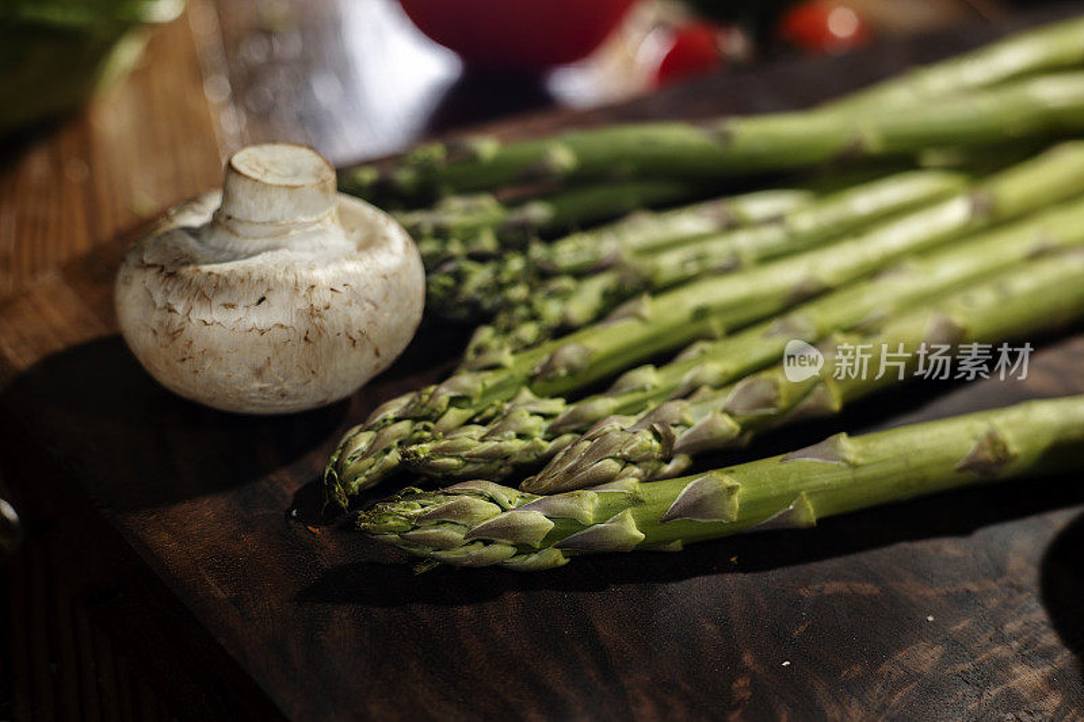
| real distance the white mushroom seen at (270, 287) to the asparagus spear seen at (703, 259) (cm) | 9.0 |
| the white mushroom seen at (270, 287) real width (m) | 0.051 |
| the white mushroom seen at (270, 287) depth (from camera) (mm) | 239 |
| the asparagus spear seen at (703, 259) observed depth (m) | 0.285 |
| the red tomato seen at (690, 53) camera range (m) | 0.409 |
